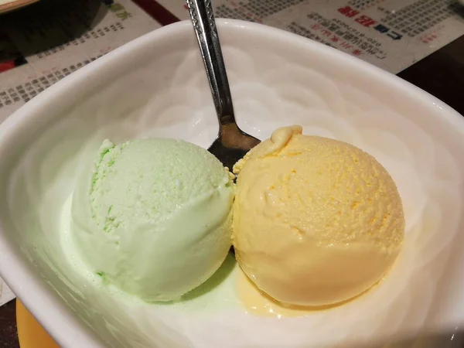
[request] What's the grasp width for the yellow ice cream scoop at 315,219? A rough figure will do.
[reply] 5cm.
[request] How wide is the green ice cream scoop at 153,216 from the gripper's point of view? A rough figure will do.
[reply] 5cm.
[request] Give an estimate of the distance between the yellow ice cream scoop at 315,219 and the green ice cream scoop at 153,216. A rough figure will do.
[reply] 5cm.
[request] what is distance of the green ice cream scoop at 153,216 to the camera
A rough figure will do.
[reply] 19cm.
